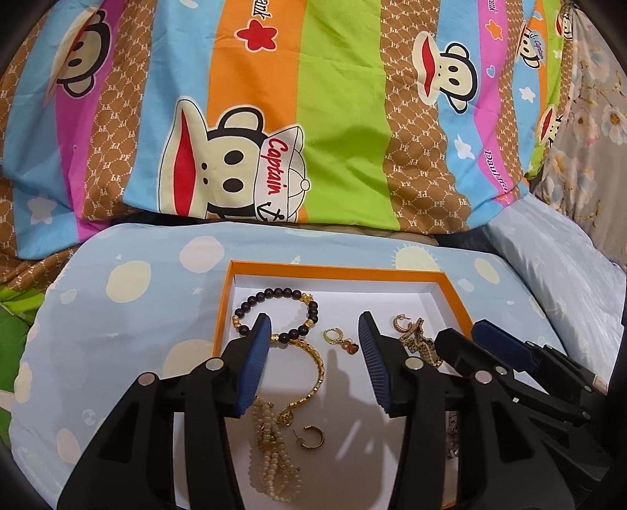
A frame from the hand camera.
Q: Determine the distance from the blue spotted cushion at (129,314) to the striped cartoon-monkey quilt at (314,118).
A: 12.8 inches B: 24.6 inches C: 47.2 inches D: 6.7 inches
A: A: 12.8 inches
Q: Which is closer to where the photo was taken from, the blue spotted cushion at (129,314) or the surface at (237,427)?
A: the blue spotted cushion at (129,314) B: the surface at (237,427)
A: B: the surface at (237,427)
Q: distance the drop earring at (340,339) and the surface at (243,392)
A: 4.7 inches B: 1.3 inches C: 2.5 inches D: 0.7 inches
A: A: 4.7 inches
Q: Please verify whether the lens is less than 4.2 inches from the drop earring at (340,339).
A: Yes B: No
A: B: No
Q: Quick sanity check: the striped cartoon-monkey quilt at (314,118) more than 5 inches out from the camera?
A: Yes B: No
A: A: Yes
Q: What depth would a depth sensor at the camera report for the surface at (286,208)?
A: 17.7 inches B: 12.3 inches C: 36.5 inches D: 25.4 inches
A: B: 12.3 inches
